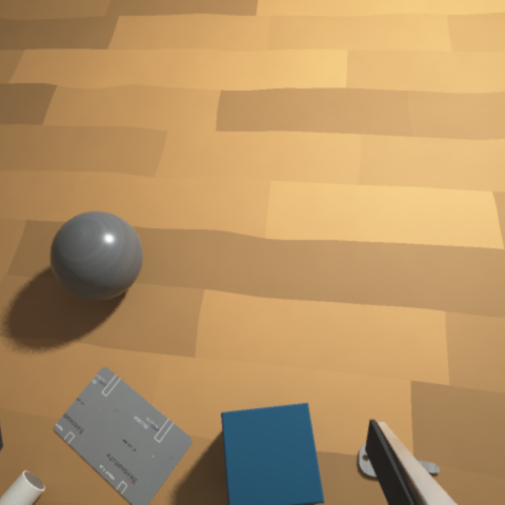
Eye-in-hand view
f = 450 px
Query: Give the fingertip-relative position of the card at [123, 437], gripper frame. (in centimeters)
Result: left: 5.6 cm, down: 12.7 cm and forward: 14.8 cm
Query: Relative to the gripper's current aim, how far over and up or down is the block at [270, 457], in centimeters?
Result: right: 3.8 cm and down: 9.5 cm
Query: pointing at the point at [24, 456]: required horizontal and vertical move
(in centimeters)
Result: left: 12.5 cm and down: 14.2 cm
Query: How far would the fingers have to move in a straight line to touch the ball at [96, 256], in centimeters?
Result: 19.6 cm
Query: In 3D, how far are the fingertips from the point at [311, 390], in centimeters?
Result: 19.7 cm
Query: Distance from the jaw tips to the block at [270, 457] along the approach axis, in centimeters?
Result: 9.2 cm
